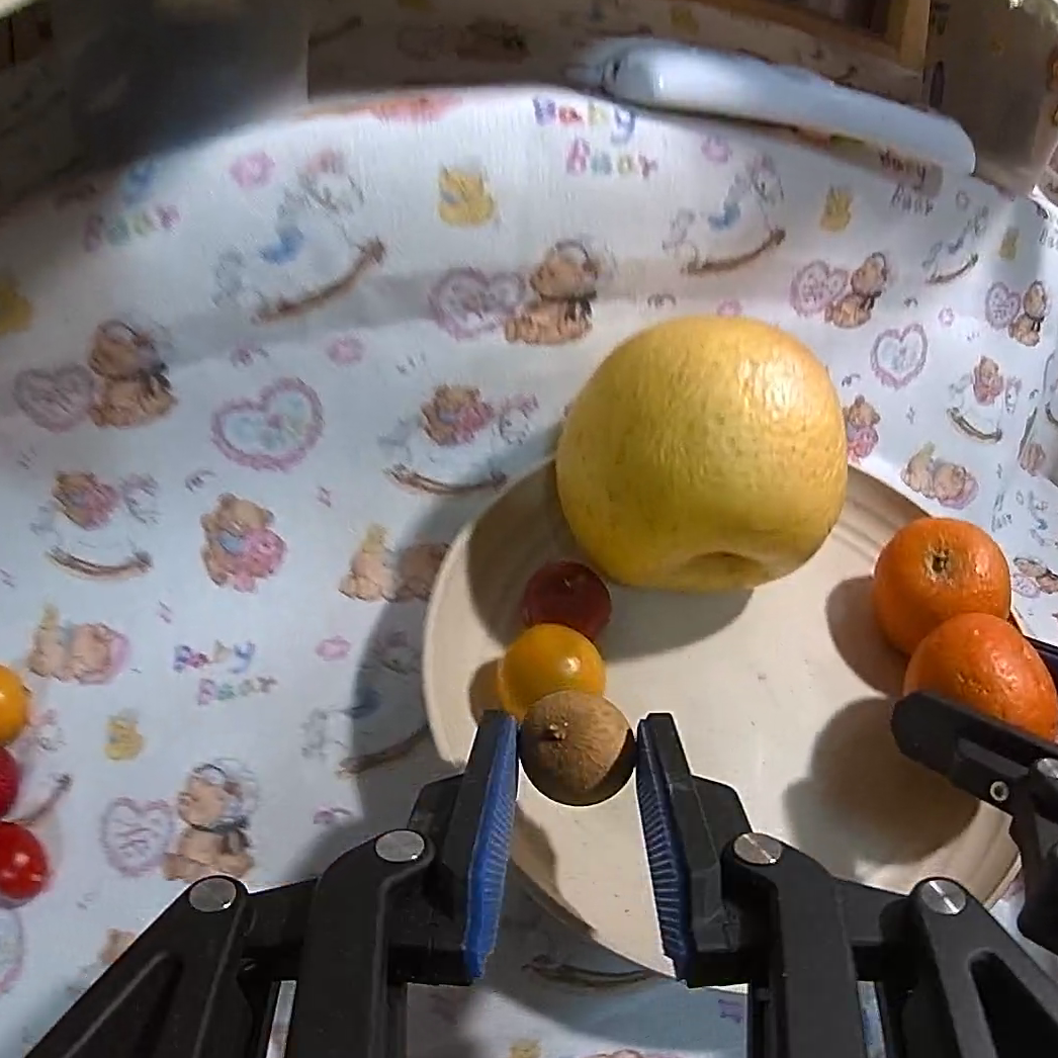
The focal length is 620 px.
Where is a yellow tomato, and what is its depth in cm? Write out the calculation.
Pixel: (552, 658)
Edges: (497, 681), (597, 652)
Size in the image = √((597 − 497)² + (681 − 652)²) = 104 px
Physical size ≈ 2.7 cm
Depth = focal length × physical size ÷ size in the image = 620 × 2.7 ÷ 104 = 16.1 cm
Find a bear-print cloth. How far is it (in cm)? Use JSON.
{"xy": [181, 480], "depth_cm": 17.4}
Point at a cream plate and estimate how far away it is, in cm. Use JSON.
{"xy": [777, 681], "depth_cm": 18.4}
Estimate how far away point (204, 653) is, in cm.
18.1
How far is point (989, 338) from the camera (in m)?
0.249
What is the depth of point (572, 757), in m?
0.114
